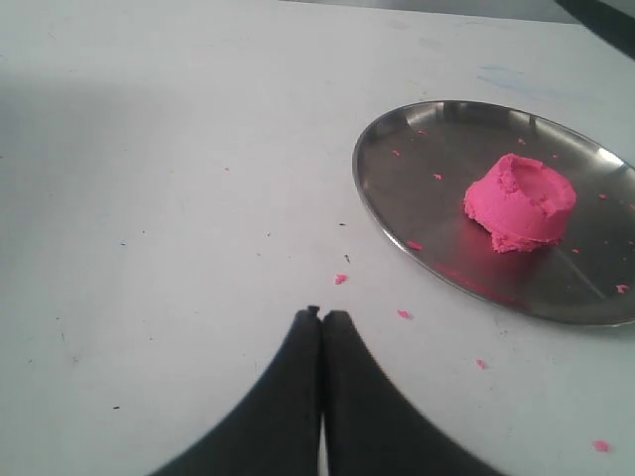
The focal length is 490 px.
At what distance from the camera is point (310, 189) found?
37.2 centimetres

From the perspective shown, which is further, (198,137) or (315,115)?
(315,115)

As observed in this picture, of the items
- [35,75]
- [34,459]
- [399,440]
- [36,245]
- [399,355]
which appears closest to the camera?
[399,440]

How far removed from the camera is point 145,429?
22.1cm

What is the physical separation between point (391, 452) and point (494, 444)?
8.18 inches

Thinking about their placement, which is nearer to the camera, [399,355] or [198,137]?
[399,355]

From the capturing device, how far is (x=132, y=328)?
259 mm

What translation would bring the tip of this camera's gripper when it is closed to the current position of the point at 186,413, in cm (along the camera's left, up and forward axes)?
(6.2, -6.0, 11.0)

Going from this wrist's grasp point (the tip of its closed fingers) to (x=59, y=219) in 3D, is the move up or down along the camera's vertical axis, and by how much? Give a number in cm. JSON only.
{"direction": "up", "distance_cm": 3.0}

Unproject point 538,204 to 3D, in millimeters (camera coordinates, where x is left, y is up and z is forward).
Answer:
(-152, 8, 337)

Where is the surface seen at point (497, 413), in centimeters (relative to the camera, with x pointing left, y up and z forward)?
(-9.3, -10.1, 25.2)

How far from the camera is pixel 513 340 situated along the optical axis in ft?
0.952

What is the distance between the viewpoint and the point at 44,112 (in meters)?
0.399

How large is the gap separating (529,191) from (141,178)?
0.276 m

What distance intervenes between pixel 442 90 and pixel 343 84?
0.360 feet

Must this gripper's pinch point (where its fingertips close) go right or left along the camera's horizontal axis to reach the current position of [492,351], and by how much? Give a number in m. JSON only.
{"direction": "right", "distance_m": 0.099}

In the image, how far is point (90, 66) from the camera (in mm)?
468

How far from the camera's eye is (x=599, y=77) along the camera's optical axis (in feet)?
2.040

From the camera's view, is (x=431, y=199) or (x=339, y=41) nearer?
(x=431, y=199)

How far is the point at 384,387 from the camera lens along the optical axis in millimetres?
83

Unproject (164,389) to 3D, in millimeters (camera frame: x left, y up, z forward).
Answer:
(73, -83, 236)

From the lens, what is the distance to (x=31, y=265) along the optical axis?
281 mm

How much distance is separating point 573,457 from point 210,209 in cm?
25.3

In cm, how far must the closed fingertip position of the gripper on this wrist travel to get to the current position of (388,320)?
17.5

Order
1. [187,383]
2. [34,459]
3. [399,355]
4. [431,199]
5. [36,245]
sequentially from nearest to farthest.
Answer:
[34,459] < [187,383] < [399,355] < [36,245] < [431,199]

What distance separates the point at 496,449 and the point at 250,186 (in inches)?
9.04
